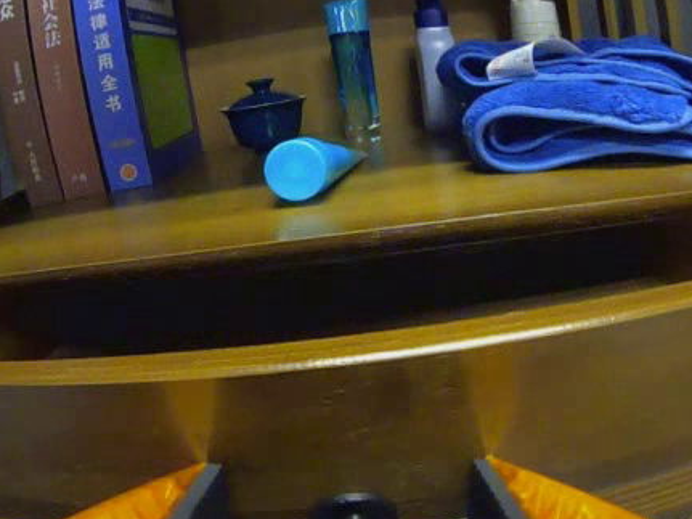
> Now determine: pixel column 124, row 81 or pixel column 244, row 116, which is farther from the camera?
pixel column 244, row 116
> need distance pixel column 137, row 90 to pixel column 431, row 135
237 mm
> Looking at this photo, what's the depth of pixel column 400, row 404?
128 mm
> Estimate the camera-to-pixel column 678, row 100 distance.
226 mm
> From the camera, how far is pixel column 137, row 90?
362 mm
